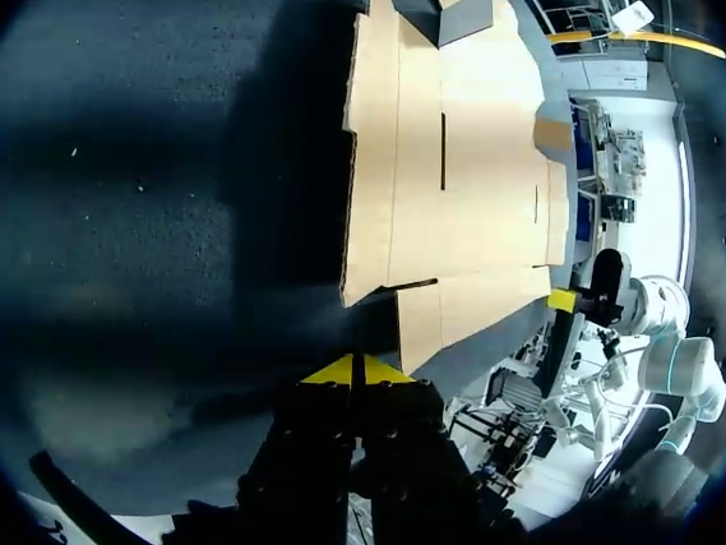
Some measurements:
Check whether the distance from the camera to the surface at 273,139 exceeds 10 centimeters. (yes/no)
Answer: no
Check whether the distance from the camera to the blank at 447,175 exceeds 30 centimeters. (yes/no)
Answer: no
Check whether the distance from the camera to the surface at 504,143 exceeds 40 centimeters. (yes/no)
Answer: no
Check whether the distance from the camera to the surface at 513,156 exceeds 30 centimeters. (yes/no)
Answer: no
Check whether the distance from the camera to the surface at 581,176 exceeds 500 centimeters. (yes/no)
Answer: no
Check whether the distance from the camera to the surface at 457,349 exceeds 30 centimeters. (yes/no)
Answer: no
